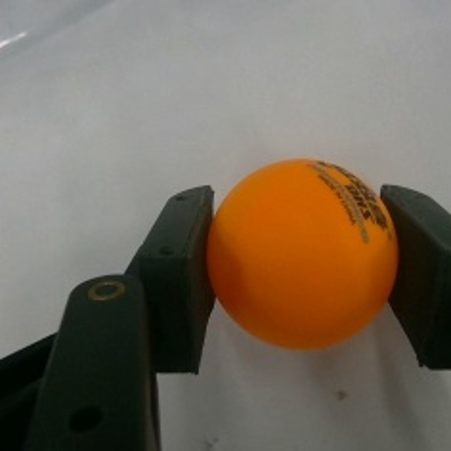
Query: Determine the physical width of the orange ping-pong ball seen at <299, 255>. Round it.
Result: 4 cm
